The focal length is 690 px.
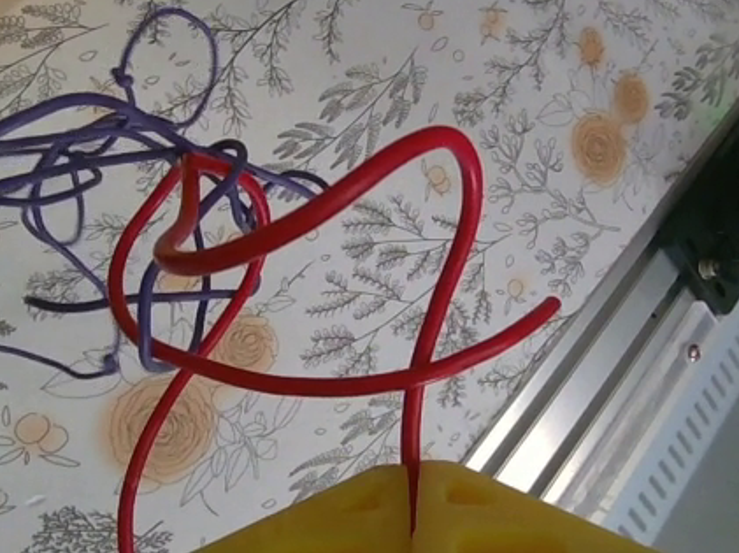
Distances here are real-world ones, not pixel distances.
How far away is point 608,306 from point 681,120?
5.04 inches

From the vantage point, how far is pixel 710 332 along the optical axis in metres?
0.40

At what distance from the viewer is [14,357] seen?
0.24m

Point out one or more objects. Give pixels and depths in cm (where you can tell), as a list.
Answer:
- red cable (292, 227)
- metal rail (622, 371): 37.0 cm

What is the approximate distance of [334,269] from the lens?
0.967ft

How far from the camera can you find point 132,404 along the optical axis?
0.26 meters

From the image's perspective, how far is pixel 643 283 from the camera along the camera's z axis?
0.38 m

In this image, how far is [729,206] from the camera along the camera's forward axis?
401 mm

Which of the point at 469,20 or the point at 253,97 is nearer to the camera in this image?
the point at 253,97

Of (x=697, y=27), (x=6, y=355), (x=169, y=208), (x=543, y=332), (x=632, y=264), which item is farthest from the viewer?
(x=697, y=27)

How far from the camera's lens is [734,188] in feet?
1.32

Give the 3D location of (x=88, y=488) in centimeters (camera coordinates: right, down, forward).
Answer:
(-10.0, 7.6, 25.0)

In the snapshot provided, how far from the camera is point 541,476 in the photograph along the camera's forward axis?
1.121 ft

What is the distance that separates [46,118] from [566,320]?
25.4cm

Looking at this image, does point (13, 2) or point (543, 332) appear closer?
point (13, 2)

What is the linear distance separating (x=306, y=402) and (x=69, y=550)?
9.9cm

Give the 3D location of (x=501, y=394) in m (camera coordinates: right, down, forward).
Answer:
(0.064, 0.057, 0.332)

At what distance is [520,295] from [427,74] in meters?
0.12
